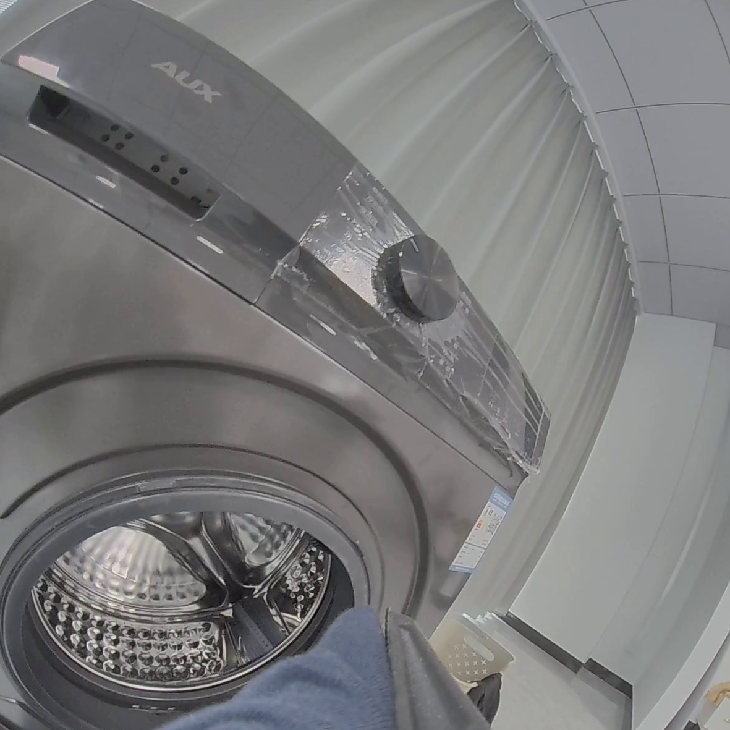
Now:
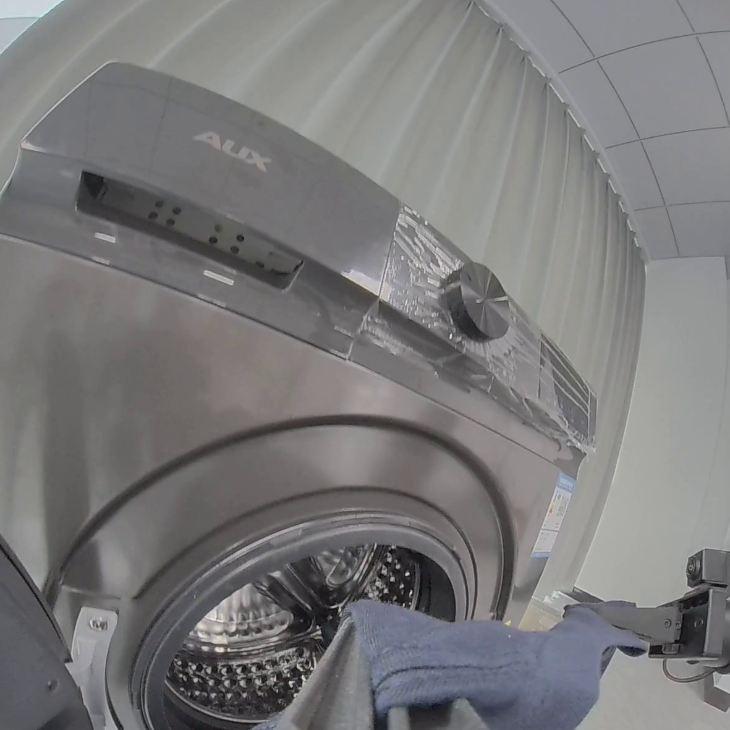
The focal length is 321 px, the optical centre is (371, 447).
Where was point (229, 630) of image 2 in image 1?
[130, 589]
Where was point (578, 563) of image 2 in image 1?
[516, 588]
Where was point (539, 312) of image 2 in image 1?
[520, 336]
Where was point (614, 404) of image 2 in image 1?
[578, 442]
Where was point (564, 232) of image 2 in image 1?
[561, 265]
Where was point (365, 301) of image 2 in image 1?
[283, 246]
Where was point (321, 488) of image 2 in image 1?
[209, 441]
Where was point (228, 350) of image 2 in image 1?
[130, 272]
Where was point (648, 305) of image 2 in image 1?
[630, 354]
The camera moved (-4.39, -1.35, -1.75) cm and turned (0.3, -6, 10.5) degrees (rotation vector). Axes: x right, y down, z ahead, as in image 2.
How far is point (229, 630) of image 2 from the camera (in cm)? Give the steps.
Match in image 1: (130, 589)
Lens distortion: too large to triangulate
Estimated depth ≈ 47.6 cm
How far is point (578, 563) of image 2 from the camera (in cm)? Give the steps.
Match in image 1: (516, 588)
Lens distortion: too large to triangulate
Estimated depth ≈ 200.6 cm
